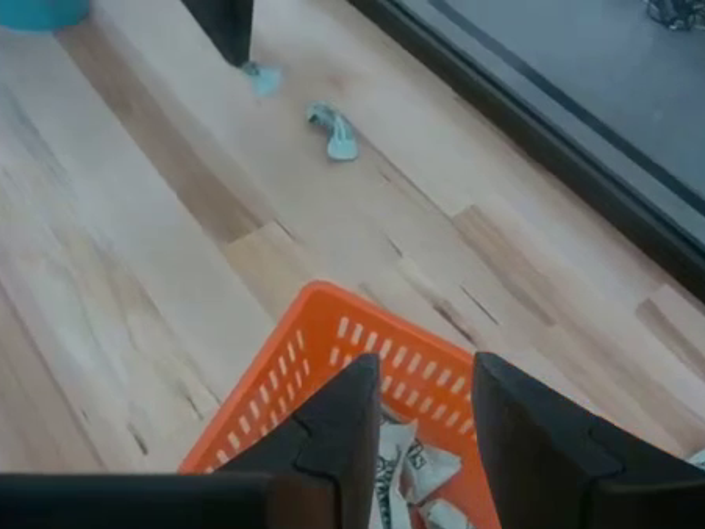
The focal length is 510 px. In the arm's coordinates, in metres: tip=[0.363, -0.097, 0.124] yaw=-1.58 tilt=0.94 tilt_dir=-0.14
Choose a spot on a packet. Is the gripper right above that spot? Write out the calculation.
Packet: pixel (260, 75)
Going straight down, the gripper lands at: (349, 495)
Error right in the picture ≈ -0.075 m
Error up in the picture ≈ 0.284 m
Picture right, in the arm's axes = (cos(yaw), sin(yaw)) = (cos(-1.58), sin(-1.58)) = (-0.009, -1.000)
Picture up, in the arm's axes = (-sin(yaw), cos(yaw)) = (1.000, -0.009)
Move = error right · picture right + error up · picture up = -0.075 · (-0.009, -1.000) + 0.284 · (1.000, -0.009) = (0.285, 0.072) m
Target = tip + move = (0.363, -0.097) + (0.285, 0.072) = (0.648, -0.025) m
Length of the move = √(0.285² + 0.072²) = 0.294 m
Lined up (within 0.02 m)? 0.294 ≥ 0.02, so no
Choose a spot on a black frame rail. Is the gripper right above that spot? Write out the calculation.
Black frame rail: pixel (580, 188)
Going straight down, the gripper lands at: (349, 495)
Error right in the picture ≈ 0.154 m
Error up in the picture ≈ 0.203 m
Picture right, in the arm's axes = (cos(yaw), sin(yaw)) = (cos(-1.58), sin(-1.58)) = (-0.009, -1.000)
Picture up, in the arm's axes = (-sin(yaw), cos(yaw)) = (1.000, -0.009)
Move = error right · picture right + error up · picture up = 0.154 · (-0.009, -1.000) + 0.203 · (1.000, -0.009) = (0.202, -0.156) m
Target = tip + move = (0.363, -0.097) + (0.202, -0.156) = (0.565, -0.253) m
Length of the move = √(0.202² + (-0.156)²) = 0.255 m
Lined up (within 0.02 m)? 0.255 ≥ 0.02, so no
